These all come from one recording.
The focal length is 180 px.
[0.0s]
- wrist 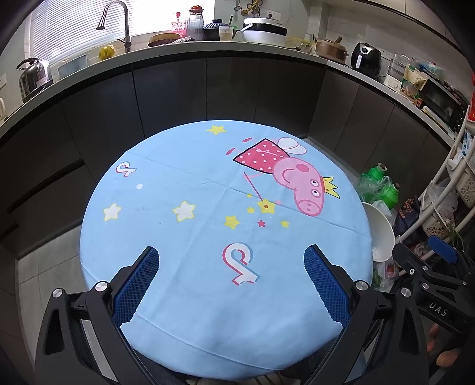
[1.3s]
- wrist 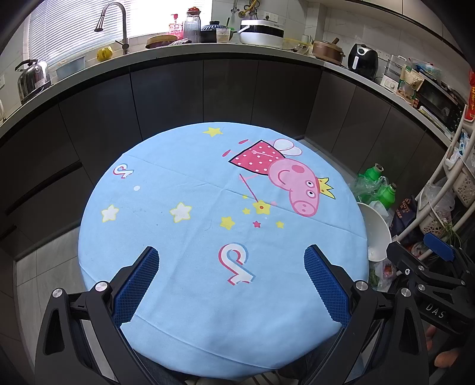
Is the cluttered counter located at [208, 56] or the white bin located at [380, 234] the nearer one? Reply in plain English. The white bin is closer to the camera.
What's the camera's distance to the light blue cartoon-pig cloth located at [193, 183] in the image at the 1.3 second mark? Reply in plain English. 33.3 centimeters.
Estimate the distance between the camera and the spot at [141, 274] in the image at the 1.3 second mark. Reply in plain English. I'd say 8.7 centimeters.
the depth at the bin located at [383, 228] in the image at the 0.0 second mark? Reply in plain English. I'd say 42.0 centimeters.
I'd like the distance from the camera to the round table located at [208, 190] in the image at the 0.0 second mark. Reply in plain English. Depth: 31.8 centimeters.
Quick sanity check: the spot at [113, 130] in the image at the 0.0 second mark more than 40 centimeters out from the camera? yes
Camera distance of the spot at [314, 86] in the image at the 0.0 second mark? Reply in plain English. 113.0 centimeters or so.
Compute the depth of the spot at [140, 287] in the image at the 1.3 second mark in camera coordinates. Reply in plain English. Maybe 8.4 centimeters.
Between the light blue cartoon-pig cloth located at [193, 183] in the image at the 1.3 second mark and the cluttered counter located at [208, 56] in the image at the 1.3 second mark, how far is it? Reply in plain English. Roughly 71.1 centimeters.
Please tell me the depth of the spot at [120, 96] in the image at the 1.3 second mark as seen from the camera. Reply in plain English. Around 56.3 centimeters.
